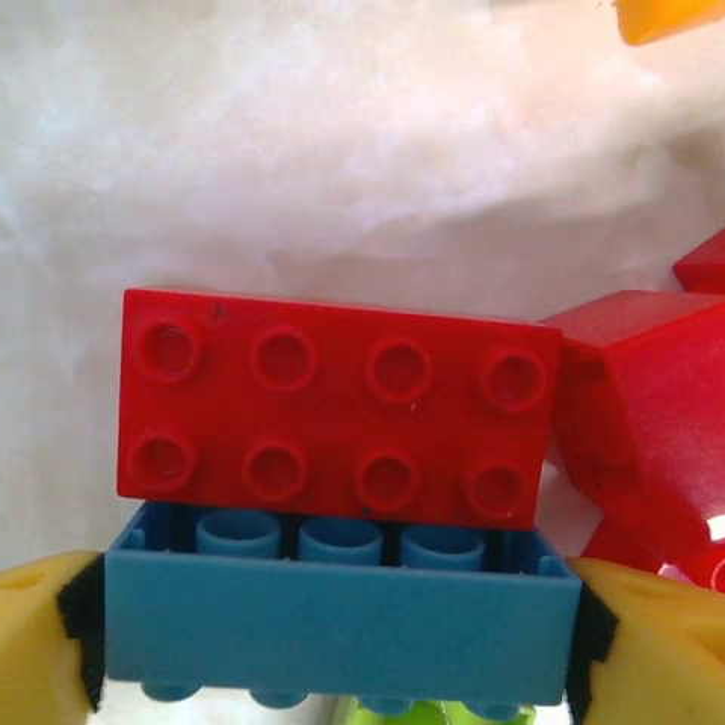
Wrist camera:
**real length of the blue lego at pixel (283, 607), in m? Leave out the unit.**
0.061

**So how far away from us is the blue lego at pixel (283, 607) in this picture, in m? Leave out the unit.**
0.077

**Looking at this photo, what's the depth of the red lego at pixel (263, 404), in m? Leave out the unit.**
0.085

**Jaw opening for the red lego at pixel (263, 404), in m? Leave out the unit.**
0.031

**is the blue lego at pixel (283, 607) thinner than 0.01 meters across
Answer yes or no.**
no

